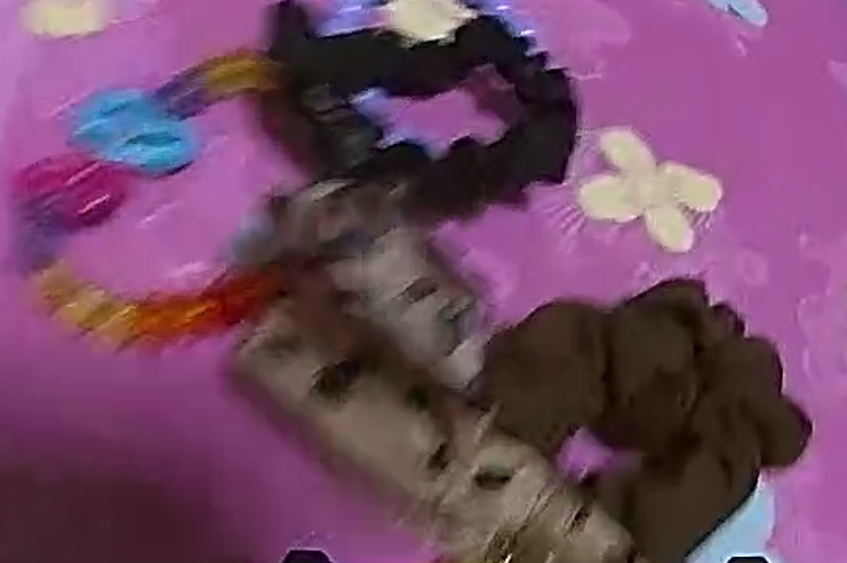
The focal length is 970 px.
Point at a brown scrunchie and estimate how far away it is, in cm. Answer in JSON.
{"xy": [664, 396], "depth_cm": 19.3}
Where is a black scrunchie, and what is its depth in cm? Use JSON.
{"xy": [445, 99], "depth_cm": 21.7}
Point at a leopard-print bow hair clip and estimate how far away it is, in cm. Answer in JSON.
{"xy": [429, 412], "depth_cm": 15.9}
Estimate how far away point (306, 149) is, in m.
0.193
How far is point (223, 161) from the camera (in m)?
0.182
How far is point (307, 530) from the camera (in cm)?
16.1
